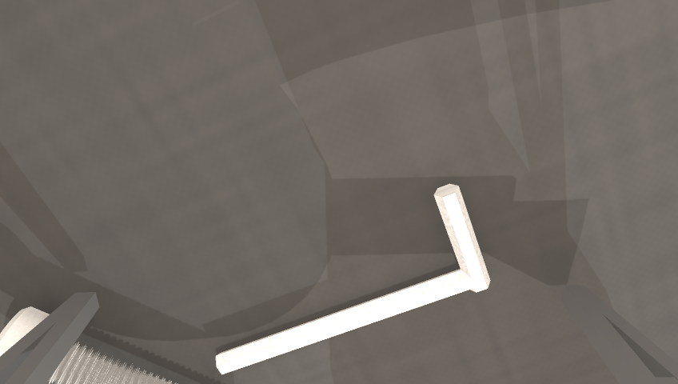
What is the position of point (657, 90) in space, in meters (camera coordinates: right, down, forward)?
(0.062, -0.020, 0.092)

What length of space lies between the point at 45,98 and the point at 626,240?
0.124 meters

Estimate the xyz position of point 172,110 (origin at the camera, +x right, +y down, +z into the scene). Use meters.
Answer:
(-0.032, -0.016, 0.092)

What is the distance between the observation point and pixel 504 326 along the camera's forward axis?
0.376 feet

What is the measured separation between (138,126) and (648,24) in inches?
3.84

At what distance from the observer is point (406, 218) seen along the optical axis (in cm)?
10.2

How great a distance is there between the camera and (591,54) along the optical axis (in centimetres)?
8.9

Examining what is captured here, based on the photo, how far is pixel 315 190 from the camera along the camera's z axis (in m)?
0.099

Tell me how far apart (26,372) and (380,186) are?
0.072 m

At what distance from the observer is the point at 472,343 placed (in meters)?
0.117

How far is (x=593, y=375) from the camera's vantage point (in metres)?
0.122

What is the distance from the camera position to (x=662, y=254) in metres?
0.108

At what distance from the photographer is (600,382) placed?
123 millimetres

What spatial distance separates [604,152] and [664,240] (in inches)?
1.09

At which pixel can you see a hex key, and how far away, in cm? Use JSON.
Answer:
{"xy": [384, 304], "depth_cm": 10.7}
